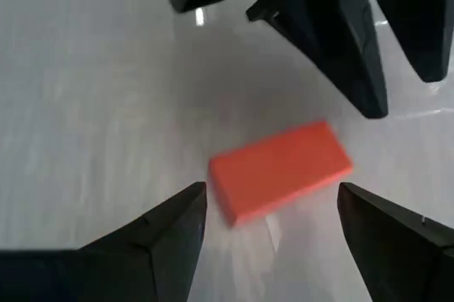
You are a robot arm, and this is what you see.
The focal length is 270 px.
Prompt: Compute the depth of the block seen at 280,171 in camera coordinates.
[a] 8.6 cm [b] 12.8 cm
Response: [b]

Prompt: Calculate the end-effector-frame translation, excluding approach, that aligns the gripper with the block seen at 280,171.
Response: 0.6 cm to the right, 0.1 cm up

